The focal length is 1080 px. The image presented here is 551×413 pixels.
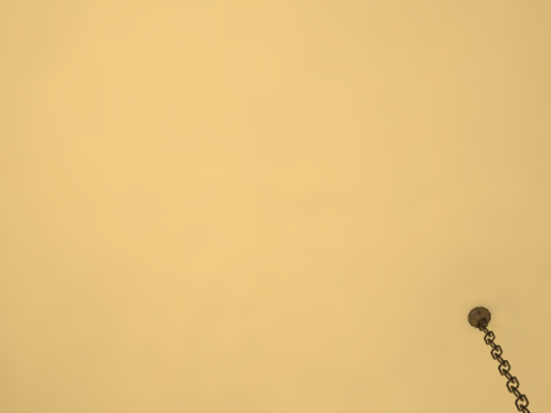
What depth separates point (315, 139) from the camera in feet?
16.3

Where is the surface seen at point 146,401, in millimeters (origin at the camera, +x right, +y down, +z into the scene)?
(-636, 964, 5254)

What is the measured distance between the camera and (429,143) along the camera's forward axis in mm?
4954

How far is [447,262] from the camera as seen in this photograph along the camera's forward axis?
5073 millimetres

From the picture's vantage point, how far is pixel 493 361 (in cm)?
518

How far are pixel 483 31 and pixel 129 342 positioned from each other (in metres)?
2.14

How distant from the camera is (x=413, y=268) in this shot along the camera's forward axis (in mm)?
5084

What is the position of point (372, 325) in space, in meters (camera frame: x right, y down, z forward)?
(0.46, 0.57, 5.15)

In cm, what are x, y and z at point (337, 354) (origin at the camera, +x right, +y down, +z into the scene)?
(30, 71, 518)

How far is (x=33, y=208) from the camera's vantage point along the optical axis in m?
5.05

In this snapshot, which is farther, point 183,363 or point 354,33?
point 183,363

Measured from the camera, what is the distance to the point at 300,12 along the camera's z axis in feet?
15.9

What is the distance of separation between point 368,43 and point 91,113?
127cm

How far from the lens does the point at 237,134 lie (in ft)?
16.3

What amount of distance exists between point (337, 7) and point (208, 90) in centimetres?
66

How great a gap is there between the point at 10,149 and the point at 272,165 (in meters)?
1.21

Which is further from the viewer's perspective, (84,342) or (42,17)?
(84,342)

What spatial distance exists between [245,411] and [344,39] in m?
1.82

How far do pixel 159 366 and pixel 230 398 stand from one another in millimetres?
387

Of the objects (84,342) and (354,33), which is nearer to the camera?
(354,33)

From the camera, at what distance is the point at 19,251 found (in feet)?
16.7
